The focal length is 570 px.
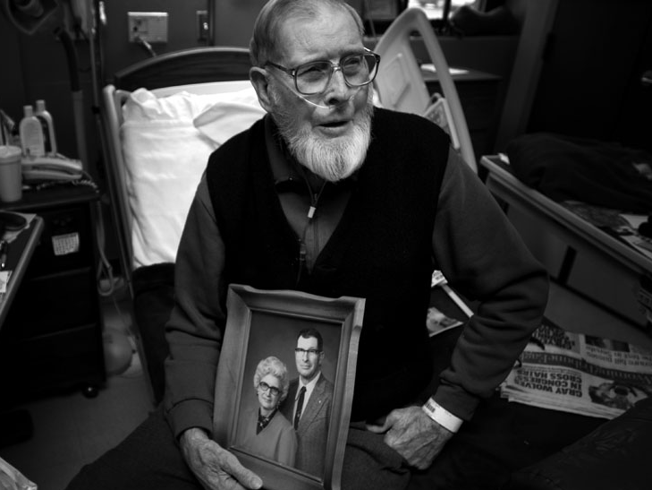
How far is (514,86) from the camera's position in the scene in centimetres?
384

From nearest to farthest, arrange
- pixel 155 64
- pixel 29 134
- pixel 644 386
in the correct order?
pixel 644 386, pixel 29 134, pixel 155 64

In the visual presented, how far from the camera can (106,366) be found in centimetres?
221

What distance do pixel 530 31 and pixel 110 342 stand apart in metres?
3.11

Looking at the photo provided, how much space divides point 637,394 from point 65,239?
66.1 inches

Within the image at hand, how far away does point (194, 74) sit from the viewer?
7.82 ft

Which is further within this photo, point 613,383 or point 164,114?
point 164,114

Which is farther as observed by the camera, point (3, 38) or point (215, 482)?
point (3, 38)

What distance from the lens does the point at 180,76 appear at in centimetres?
235

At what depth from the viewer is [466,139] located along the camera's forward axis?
6.48 feet

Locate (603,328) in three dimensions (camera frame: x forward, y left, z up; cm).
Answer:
(280, -133, -40)

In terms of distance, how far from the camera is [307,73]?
3.49 ft

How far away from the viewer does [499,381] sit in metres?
1.17

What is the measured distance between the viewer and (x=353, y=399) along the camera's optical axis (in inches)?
46.2

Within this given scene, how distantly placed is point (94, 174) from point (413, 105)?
4.73 feet

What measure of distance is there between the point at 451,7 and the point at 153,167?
2.49 metres

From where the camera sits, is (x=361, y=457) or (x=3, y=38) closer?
(x=361, y=457)

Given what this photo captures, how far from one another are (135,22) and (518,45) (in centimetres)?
251

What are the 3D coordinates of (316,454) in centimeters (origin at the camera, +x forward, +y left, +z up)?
(103, 2, -38)

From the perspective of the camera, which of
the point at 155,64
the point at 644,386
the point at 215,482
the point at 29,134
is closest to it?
the point at 215,482

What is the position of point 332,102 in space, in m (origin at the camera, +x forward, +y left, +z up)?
(1.07, -0.01, 0.26)

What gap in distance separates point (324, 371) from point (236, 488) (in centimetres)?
27

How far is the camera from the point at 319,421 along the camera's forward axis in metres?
1.04
